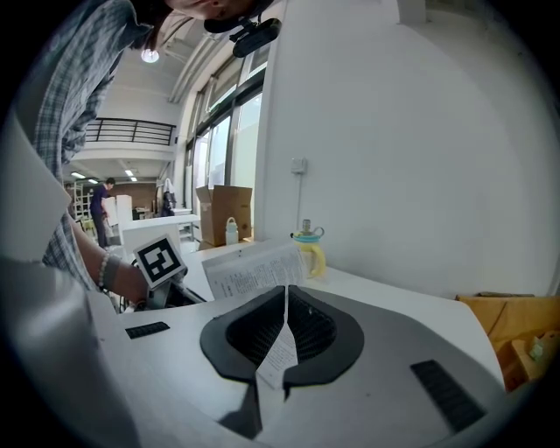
Between the point at (x=171, y=255) and the point at (x=311, y=113), how much farther out is the latter? No need to be exact.

Approximately 478 mm

Camera-to-point at (x=281, y=185) range? No need to be exact.

Approximately 840 mm

how far is it the point at (x=397, y=202) to the point at (x=199, y=121)
No need to be exact.

Approximately 4089 mm

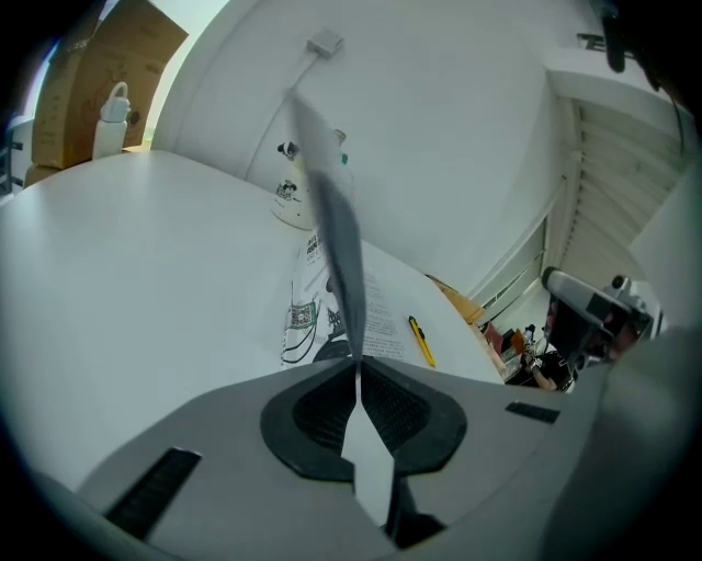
Camera-to-point at (x=438, y=231) range? No need to be exact.

Approximately 820 mm

how far is it the point at (x=438, y=231) to the point at (x=494, y=297)
No need to be exact.

Approximately 2958 mm

